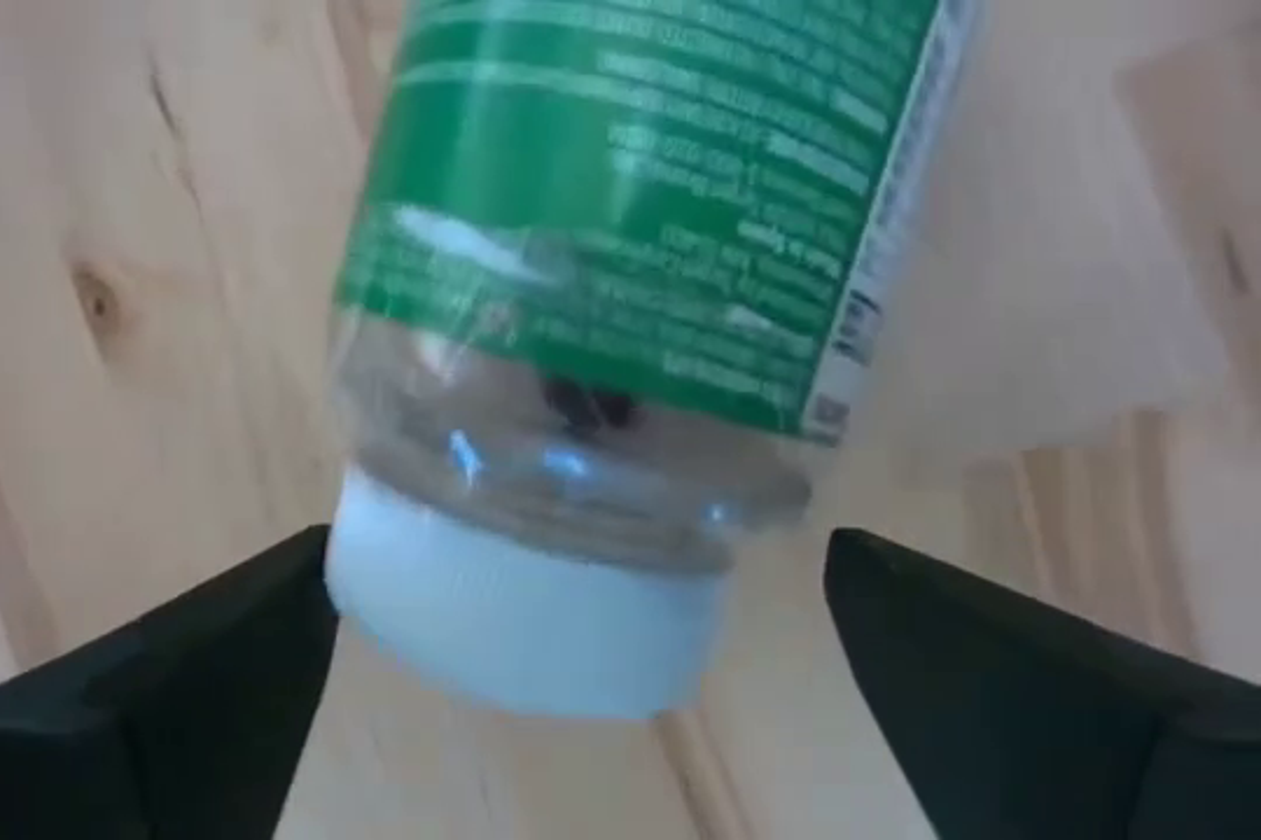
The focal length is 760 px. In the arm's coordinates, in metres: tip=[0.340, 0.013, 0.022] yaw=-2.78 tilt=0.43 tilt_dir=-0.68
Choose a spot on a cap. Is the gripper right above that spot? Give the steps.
Cap: pixel (510, 607)
Going straight down, the gripper lands at: (590, 558)
Gap right in the image: about -0.004 m
Gap up in the image: about -0.001 m
Image right, in the arm's axes = (cos(yaw), sin(yaw)) = (cos(-2.78), sin(-2.78)) = (-0.935, -0.354)
Image up, in the arm's axes = (-sin(yaw), cos(yaw)) = (0.354, -0.935)
Move = gap right * image right + gap up * image up = -0.004 * (-0.935, -0.354) + (-0.001) * (0.354, -0.935) = (0.003, 0.002) m
Goal = tip + move = (0.340, 0.013) + (0.003, 0.002) = (0.343, 0.015) m
Length of the move = sqrt(0.003^2 + 0.002^2) = 0.004 m
Lined up (within 0.02 m)? 0.004 < 0.02, so yes
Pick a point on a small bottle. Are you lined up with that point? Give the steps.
Small bottle: pixel (645, 171)
Going straight down, the gripper lands at: (590, 558)
Gap right in the image: about 0.011 m
Gap up in the image: about 0.041 m
Image right, in the arm's axes = (cos(yaw), sin(yaw)) = (cos(-2.78), sin(-2.78)) = (-0.935, -0.354)
Image up, in the arm's axes = (-sin(yaw), cos(yaw)) = (0.354, -0.935)
Move = gap right * image right + gap up * image up = 0.011 * (-0.935, -0.354) + 0.041 * (0.354, -0.935) = (0.004, -0.042) m
Goal = tip + move = (0.340, 0.013) + (0.004, -0.042) = (0.344, -0.029) m
Length of the move = sqrt(0.004^2 + (-0.042)^2) = 0.042 m
Lined up (within 0.02 m)? 0.042 >= 0.02, so no
